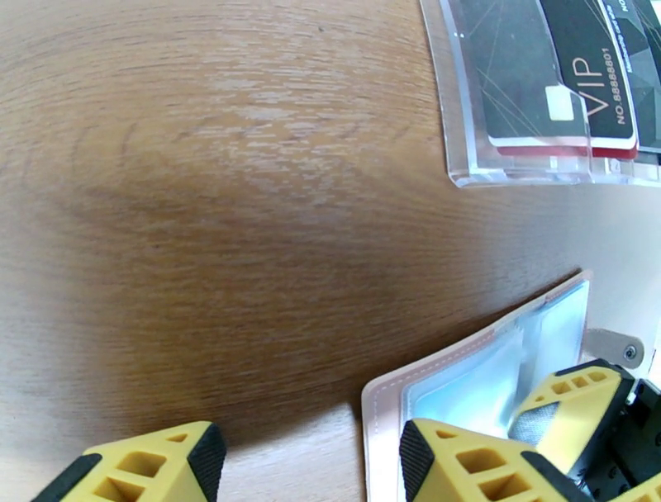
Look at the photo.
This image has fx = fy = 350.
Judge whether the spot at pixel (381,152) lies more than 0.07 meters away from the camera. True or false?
true
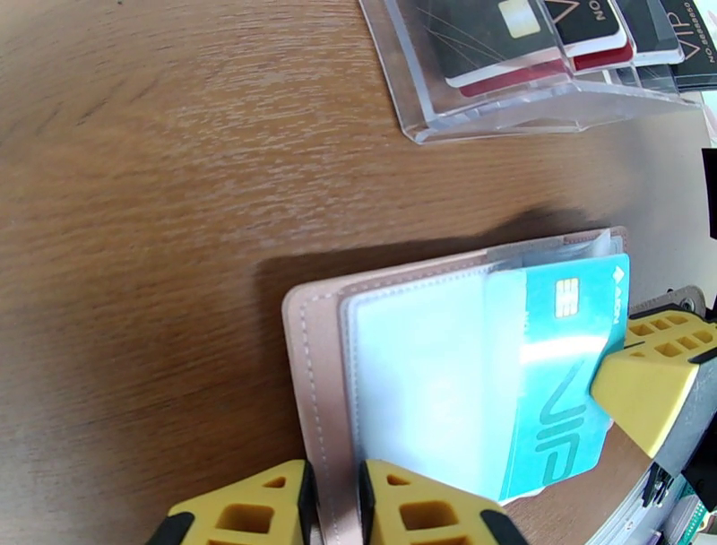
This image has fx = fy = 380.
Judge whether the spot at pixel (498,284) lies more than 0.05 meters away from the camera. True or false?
true
